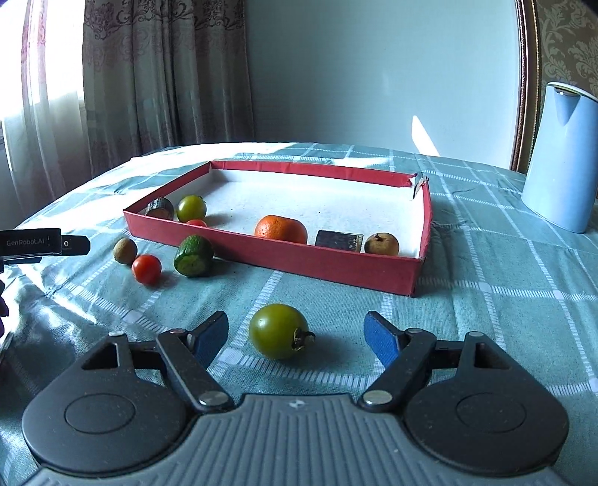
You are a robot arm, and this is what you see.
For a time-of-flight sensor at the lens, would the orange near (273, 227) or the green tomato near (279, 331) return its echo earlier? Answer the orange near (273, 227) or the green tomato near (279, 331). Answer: The green tomato
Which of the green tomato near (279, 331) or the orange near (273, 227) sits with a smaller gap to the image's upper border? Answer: The orange
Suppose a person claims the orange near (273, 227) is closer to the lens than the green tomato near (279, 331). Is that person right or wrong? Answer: Wrong
